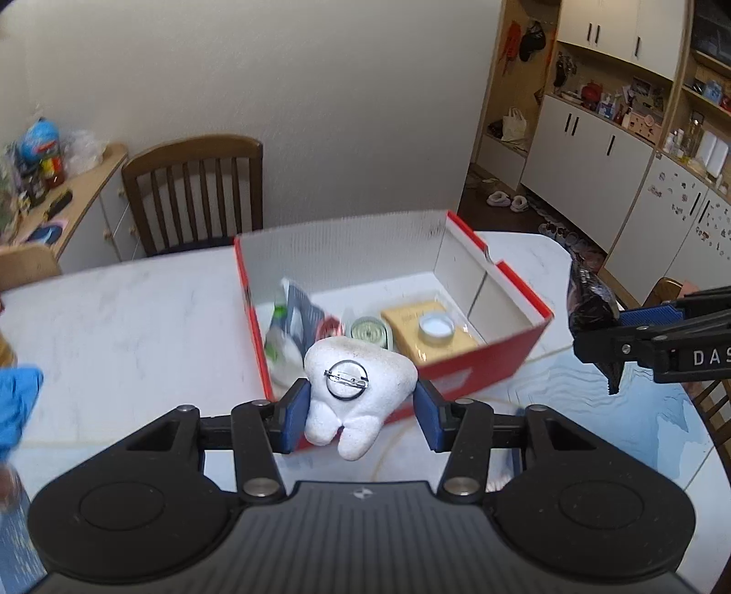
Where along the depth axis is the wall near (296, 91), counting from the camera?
Around 91.8 cm.
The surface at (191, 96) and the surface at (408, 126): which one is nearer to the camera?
Going with the surface at (191, 96).
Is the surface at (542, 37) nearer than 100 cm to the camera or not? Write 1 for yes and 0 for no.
0
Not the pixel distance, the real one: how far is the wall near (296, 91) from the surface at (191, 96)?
My estimate is 33.6 cm.
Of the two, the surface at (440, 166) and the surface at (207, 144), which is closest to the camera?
It looks like the surface at (207, 144) is nearer.
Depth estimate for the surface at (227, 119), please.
Looks like 89.8 cm.
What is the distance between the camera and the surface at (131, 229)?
Close to 85.6 cm.
